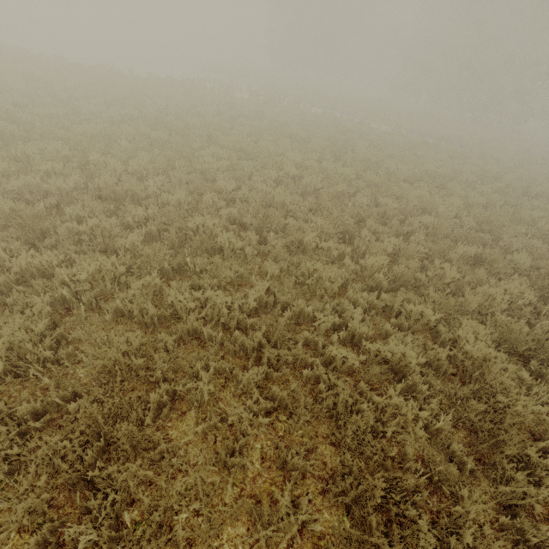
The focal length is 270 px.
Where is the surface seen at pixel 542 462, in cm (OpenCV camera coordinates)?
(307, 216, 314)

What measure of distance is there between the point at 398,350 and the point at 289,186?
605cm

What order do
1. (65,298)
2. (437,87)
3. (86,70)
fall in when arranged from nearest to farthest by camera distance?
(65,298)
(86,70)
(437,87)

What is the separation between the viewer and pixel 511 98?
25984 mm

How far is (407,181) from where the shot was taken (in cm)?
1105

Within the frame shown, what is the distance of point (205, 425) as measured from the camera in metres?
3.12

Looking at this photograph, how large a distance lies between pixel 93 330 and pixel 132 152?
650 cm

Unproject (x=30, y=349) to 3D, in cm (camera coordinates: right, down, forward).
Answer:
(-278, 86, 313)

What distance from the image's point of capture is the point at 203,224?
6273 mm

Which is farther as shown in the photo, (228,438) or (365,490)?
(228,438)

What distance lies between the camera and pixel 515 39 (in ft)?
86.8

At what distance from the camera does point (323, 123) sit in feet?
54.4

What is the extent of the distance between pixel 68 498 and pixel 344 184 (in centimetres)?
947

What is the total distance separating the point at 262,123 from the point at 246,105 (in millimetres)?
7067

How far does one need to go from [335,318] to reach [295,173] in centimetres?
612

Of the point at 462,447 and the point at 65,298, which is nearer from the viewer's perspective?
the point at 462,447

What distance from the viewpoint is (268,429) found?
3.33 meters

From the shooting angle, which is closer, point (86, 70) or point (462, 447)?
point (462, 447)

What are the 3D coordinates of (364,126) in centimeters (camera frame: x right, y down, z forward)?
(594, -980, 1819)

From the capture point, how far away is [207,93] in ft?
60.7

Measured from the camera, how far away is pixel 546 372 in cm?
443

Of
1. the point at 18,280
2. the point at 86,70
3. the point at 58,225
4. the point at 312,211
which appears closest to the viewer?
the point at 18,280
